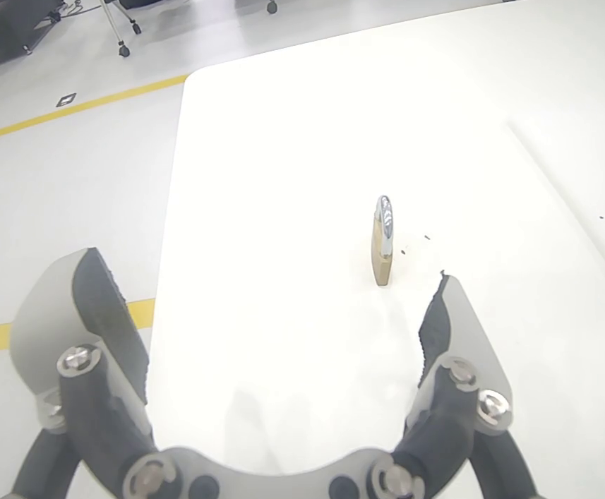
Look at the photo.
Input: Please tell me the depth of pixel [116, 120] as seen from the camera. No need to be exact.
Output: I'd say 184 centimeters.
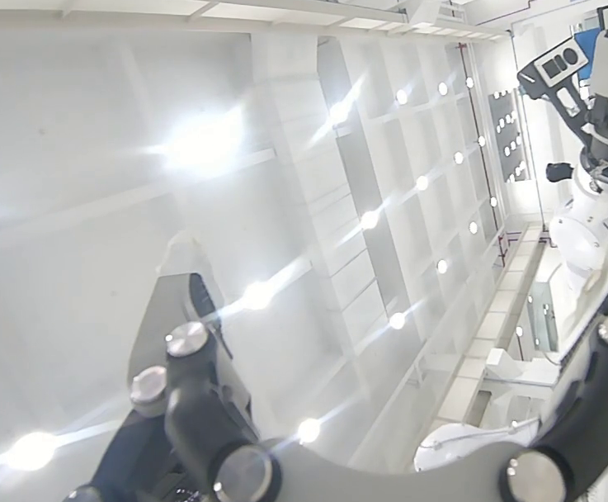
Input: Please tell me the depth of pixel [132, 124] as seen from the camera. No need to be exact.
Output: I'd say 343 centimeters.
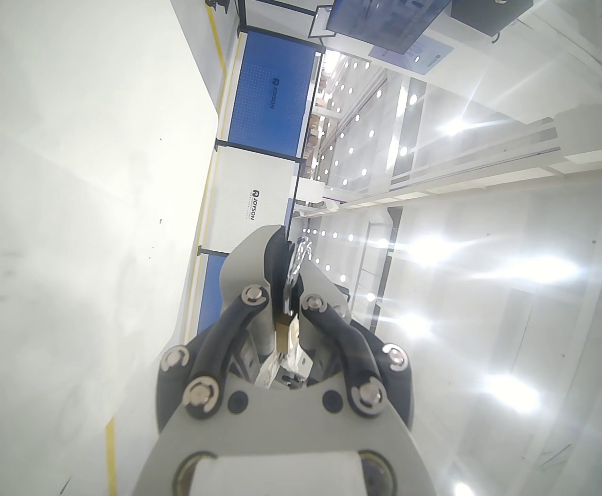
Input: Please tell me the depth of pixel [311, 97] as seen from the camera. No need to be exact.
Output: I'd say 293 centimeters.
